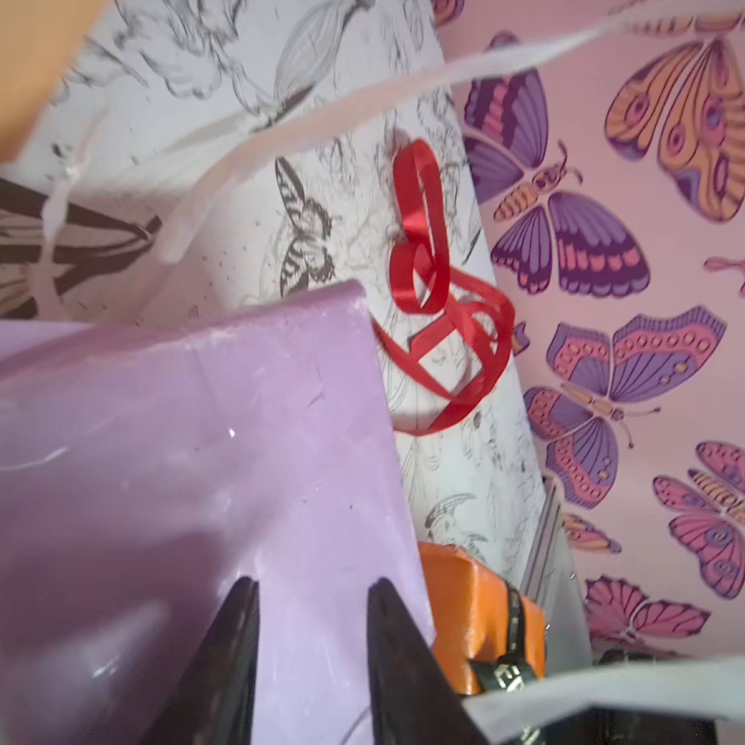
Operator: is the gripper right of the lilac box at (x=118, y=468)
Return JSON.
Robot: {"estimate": true}
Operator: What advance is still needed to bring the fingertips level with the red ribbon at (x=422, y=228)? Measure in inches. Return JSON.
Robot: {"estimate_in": 12.0}
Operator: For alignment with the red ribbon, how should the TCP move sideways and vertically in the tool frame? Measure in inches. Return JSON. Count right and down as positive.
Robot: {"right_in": 3.5, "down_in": -0.9}
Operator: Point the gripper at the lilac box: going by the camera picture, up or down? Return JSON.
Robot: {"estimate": "up"}
